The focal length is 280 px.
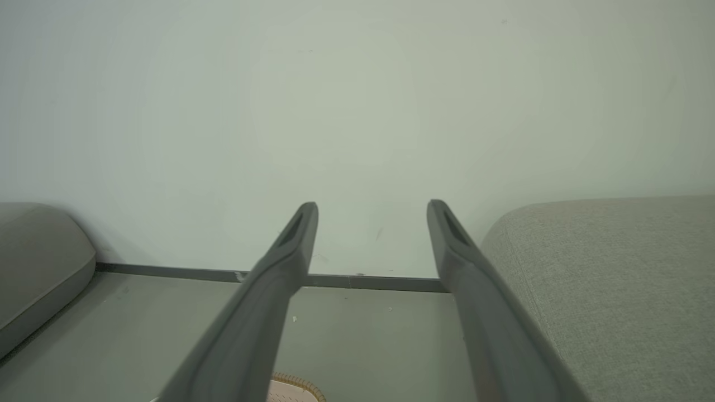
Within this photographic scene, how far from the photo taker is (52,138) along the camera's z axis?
703 millimetres

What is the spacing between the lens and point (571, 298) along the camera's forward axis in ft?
0.86

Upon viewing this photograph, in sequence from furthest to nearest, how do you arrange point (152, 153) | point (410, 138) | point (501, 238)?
1. point (152, 153)
2. point (410, 138)
3. point (501, 238)

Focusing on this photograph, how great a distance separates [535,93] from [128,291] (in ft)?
3.99

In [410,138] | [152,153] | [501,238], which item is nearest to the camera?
[501,238]

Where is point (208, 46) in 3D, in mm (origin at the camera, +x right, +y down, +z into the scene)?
(-276, -284, 500)

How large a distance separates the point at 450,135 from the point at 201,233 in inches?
27.46

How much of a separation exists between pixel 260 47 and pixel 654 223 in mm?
622

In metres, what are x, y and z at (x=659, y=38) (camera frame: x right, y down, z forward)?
(0.415, -0.222, 0.354)

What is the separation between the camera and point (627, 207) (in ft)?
1.15

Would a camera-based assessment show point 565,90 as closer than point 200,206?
Yes

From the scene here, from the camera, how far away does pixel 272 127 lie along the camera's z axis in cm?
55.8

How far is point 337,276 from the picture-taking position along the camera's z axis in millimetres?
751

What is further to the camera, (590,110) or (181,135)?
(181,135)

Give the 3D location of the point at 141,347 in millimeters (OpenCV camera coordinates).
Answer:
(-553, 378, 683)

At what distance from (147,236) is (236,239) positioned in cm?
32.0

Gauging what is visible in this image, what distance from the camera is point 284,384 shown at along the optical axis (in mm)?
436

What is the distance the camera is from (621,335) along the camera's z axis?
0.22 meters

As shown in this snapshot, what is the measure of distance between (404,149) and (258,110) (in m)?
0.30

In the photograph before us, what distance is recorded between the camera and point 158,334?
71.2 cm

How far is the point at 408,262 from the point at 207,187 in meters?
0.53

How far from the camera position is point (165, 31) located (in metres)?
0.50

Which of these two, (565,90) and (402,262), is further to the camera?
(402,262)
